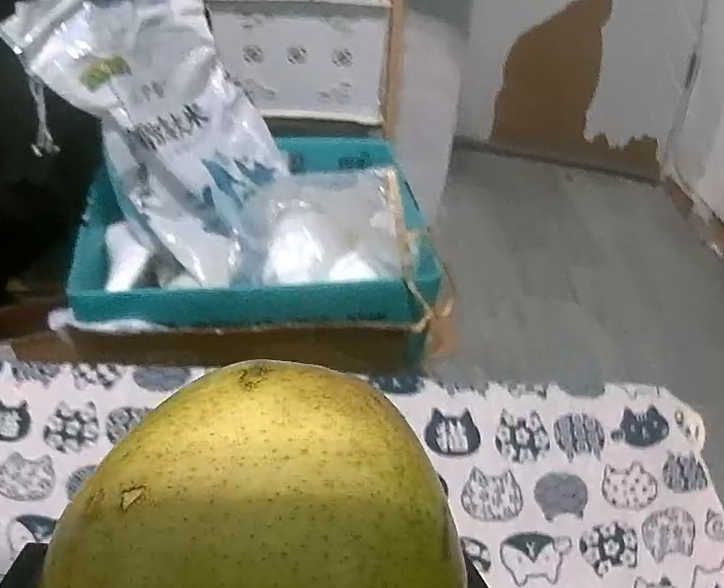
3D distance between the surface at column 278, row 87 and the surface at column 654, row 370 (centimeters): 84.4
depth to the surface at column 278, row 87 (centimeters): 72.0
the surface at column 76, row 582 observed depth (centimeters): 7.3
